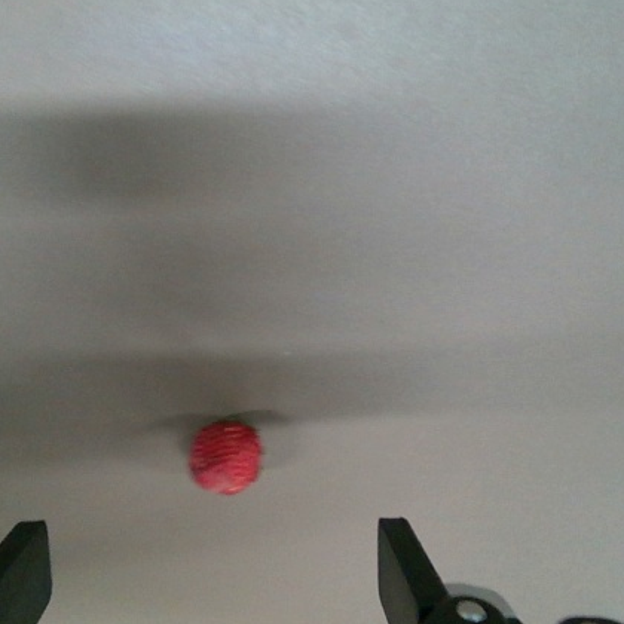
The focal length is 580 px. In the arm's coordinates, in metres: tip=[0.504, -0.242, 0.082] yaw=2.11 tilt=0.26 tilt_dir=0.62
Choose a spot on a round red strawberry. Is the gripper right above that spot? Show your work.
Round red strawberry: pixel (225, 456)
Spot straight below the gripper: (220, 384)
Gap right in the picture ≈ 0.001 m
Gap up in the picture ≈ -0.019 m
Picture right, in the arm's axes = (cos(yaw), sin(yaw)) = (cos(2.11), sin(2.11)) = (-0.513, 0.858)
Picture up, in the arm's axes = (-sin(yaw), cos(yaw)) = (-0.858, -0.513)
Move = gap right × picture right + gap up × picture up = 0.001 × (-0.513, 0.858) + (-0.019) × (-0.858, -0.513) = (0.016, 0.011) m
New position = tip + move = (0.504, -0.242) + (0.016, 0.011) = (0.520, -0.231) m
Distance to move = √(0.016² + 0.011²) = 0.019 m
Lined up (within 0.02 m)? 0.019 < 0.02, so yes
